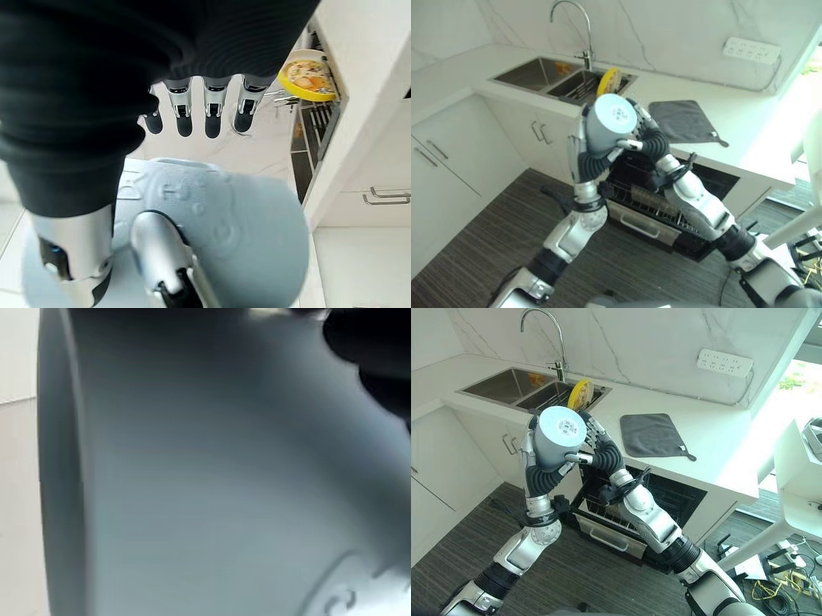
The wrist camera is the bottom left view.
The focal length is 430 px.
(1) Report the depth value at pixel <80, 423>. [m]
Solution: Roughly 0.073 metres
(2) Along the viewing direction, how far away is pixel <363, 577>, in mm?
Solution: Roughly 89 millimetres
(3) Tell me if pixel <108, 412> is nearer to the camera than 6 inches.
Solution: Yes
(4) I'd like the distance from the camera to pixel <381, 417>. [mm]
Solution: Roughly 93 millimetres
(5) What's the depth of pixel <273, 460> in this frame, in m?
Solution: Roughly 0.083 metres
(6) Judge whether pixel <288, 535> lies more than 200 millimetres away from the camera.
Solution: No
